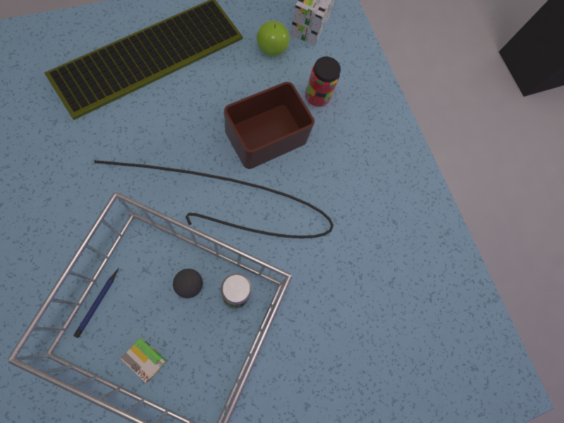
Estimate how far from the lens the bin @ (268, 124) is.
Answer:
From where the picture was taken, the bin @ (268, 124) is about 91.0 cm away.
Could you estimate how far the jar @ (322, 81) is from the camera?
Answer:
The jar @ (322, 81) sits 84.7 cm from the camera.
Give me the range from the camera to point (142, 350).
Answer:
The z-distance from the camera to point (142, 350) is 72.5 cm.
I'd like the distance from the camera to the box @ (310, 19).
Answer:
Seen from the camera, the box @ (310, 19) lies at a depth of 91.8 cm.
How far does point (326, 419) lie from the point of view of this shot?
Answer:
The distance from the camera to point (326, 419) comes out to 75.1 cm.
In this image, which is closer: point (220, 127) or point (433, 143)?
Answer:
Measured from the camera, the closer of point (220, 127) and point (433, 143) is point (220, 127).
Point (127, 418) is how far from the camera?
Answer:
The depth at point (127, 418) is 59.1 cm.
